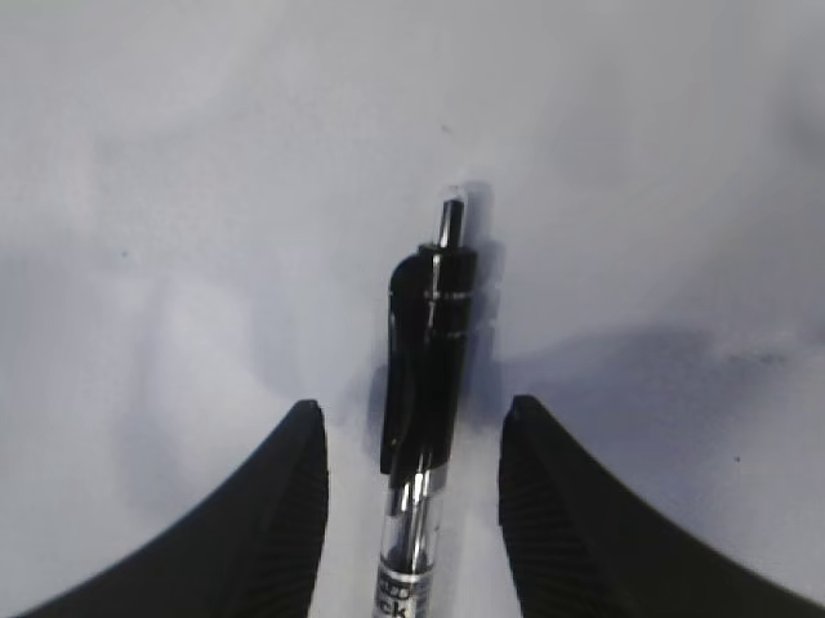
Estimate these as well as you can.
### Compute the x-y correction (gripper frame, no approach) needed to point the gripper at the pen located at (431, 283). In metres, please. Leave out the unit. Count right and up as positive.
(0.004, 0.025)

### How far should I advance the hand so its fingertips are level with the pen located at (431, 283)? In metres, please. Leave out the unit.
0.007

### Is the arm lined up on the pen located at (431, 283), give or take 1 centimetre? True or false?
false

